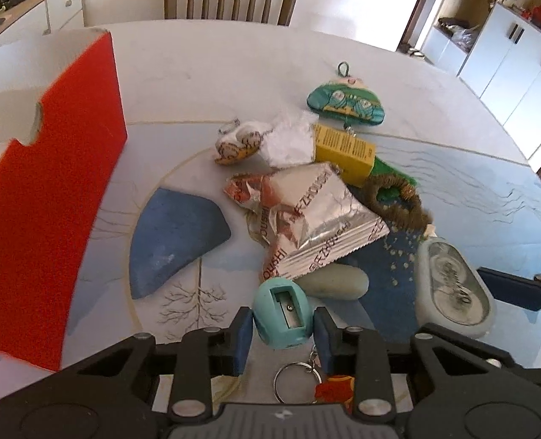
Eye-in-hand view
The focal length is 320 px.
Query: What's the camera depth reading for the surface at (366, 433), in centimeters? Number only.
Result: 4.8
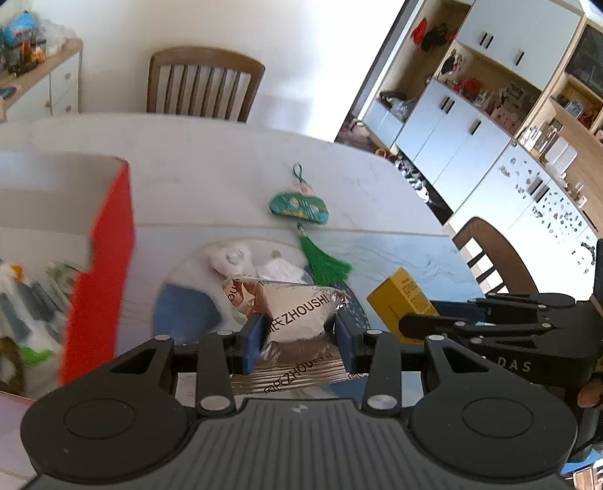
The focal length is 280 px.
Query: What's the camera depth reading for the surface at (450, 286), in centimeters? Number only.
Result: 44.1
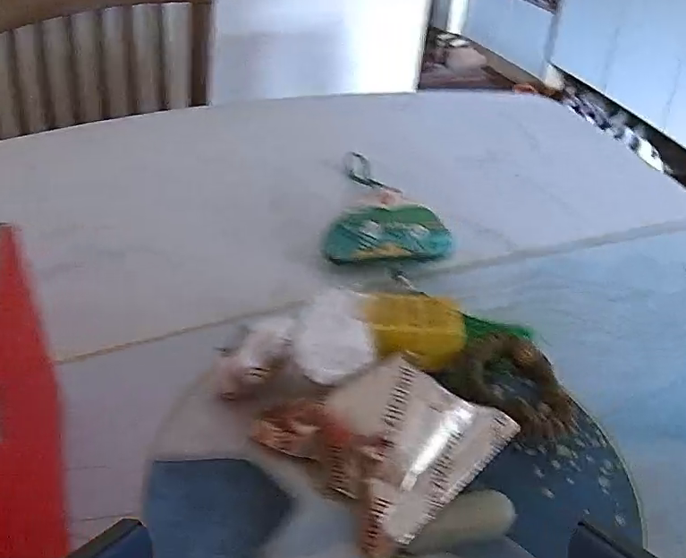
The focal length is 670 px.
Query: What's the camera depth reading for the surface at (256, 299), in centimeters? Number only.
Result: 42.9
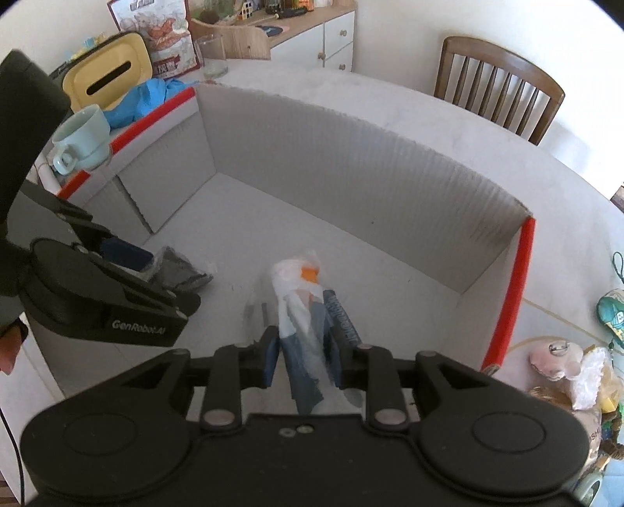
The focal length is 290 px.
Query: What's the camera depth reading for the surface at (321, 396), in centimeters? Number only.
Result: 11.1
